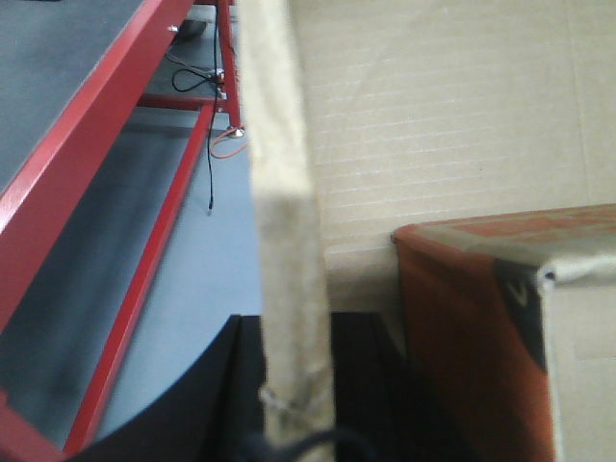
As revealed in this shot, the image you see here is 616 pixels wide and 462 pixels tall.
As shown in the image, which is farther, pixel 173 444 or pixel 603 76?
pixel 603 76

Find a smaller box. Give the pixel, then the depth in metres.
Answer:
(472, 328), 0.143 metres

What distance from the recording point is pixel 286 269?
0.249 ft

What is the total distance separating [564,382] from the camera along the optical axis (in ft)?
0.535

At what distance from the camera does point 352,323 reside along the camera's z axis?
9.9cm

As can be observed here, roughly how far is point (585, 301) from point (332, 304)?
123 millimetres

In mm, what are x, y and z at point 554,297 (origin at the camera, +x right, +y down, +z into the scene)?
(59, 20, 109)

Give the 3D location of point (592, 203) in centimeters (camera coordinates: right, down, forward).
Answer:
(15.2, -0.4, 24.7)

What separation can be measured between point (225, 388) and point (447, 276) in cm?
9.9

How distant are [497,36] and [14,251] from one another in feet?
2.001

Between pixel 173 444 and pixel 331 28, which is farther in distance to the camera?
pixel 331 28

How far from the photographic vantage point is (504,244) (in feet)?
0.407

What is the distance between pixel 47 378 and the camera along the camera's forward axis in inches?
40.04

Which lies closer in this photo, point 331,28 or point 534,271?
point 534,271

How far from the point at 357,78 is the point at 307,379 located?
20.2cm

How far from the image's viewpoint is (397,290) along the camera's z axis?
0.801 ft

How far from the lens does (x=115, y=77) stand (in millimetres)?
812

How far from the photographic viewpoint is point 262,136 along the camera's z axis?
0.077 metres
